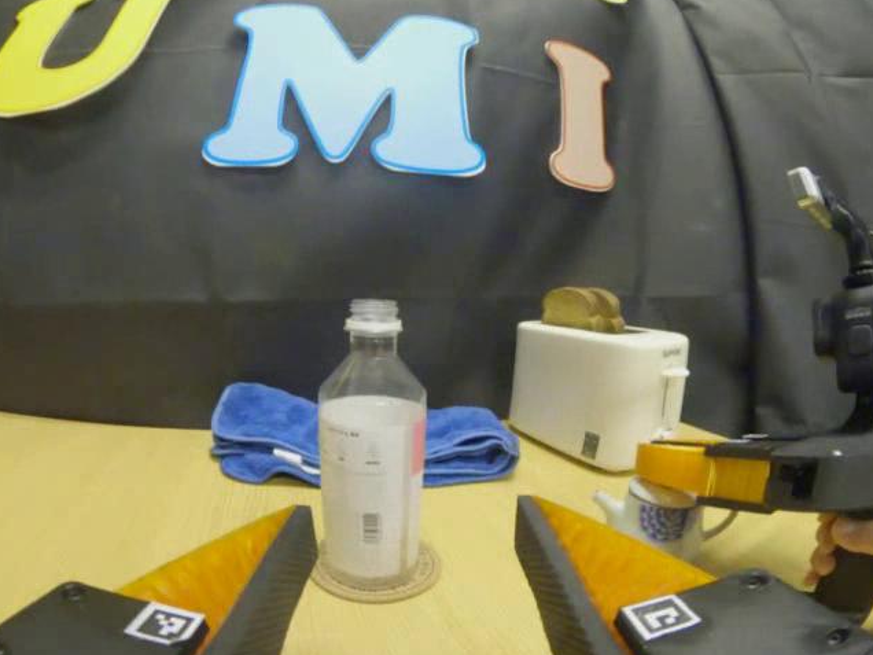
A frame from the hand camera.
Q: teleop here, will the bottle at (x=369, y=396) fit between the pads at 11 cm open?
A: Yes.
